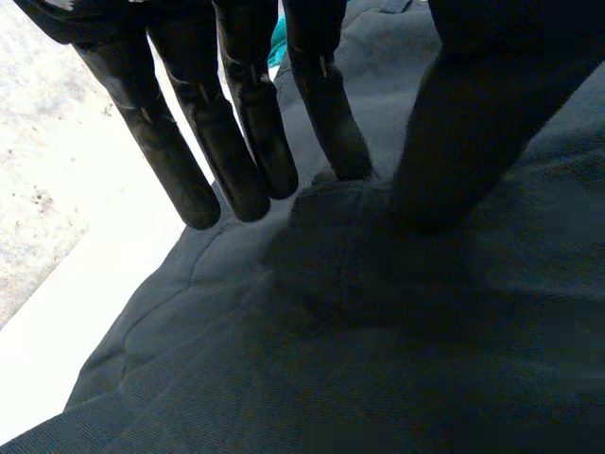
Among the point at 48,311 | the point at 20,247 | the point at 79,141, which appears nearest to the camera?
the point at 48,311

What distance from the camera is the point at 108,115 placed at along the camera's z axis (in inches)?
24.92

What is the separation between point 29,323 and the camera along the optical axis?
1.241ft

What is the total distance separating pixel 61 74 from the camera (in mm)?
584

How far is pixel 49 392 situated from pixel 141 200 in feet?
0.919

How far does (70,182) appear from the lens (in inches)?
21.66

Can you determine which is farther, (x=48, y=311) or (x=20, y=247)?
(x=20, y=247)

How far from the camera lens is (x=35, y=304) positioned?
1.388 ft

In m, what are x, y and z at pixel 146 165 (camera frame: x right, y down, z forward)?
(-0.286, -0.117, 0.671)

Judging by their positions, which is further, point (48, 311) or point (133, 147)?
point (133, 147)

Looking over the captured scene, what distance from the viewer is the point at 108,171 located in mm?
607

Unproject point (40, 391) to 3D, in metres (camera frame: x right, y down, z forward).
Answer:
(-0.176, 0.107, 0.246)

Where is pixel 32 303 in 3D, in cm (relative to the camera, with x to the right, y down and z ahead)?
(-32.2, 8.7, 43.7)

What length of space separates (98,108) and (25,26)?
0.141 m

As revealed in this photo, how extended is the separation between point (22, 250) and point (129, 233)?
0.655ft

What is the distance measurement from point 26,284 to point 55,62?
0.353 meters

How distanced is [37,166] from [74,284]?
242 mm

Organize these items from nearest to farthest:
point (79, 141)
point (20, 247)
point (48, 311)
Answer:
point (48, 311) < point (20, 247) < point (79, 141)

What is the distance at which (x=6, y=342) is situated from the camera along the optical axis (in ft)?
1.243

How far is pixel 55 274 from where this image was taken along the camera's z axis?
47.5cm

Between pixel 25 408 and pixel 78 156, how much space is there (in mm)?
438

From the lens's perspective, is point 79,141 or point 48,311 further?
point 79,141

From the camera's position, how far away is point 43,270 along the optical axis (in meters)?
0.491
